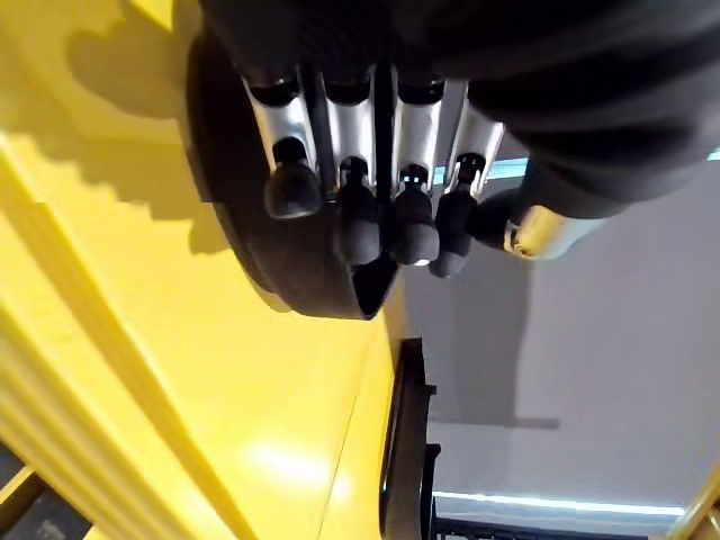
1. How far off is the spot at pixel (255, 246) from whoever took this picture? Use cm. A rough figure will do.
15cm
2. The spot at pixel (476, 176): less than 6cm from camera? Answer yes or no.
no
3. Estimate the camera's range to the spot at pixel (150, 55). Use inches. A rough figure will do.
4in
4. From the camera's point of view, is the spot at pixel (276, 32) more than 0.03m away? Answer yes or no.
yes
